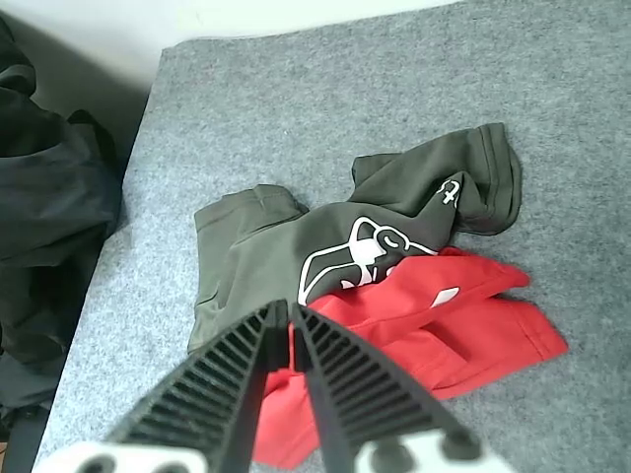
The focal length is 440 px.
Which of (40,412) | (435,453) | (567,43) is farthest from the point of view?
(40,412)

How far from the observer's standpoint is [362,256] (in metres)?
0.321

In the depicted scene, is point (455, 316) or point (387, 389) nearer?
point (387, 389)

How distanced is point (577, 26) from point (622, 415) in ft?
1.013

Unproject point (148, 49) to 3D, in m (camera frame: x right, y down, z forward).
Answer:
(-0.214, -0.244, 0.579)

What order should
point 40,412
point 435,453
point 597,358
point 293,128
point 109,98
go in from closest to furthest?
point 435,453 → point 597,358 → point 293,128 → point 109,98 → point 40,412

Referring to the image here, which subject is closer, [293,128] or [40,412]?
[293,128]

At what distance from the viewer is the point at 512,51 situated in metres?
0.391

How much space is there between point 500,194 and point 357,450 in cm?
30.6

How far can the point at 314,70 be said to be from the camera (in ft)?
1.535

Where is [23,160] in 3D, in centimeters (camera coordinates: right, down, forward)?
(-27.6, -7.4, 42.5)

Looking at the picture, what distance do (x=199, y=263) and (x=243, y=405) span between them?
357 mm

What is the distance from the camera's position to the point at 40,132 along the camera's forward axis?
47.1 cm

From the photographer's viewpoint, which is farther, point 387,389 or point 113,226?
point 113,226

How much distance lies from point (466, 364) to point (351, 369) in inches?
9.05

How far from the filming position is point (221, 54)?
1.725 feet

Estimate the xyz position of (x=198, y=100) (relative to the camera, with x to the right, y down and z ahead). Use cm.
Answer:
(-13.2, -15.9, 51.5)

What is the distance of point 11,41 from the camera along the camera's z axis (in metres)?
0.565

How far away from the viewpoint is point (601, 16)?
372 millimetres

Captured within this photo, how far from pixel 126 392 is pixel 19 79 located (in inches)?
14.58

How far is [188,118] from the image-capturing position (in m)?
0.511

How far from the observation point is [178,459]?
76 mm

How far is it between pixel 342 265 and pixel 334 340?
0.642 ft
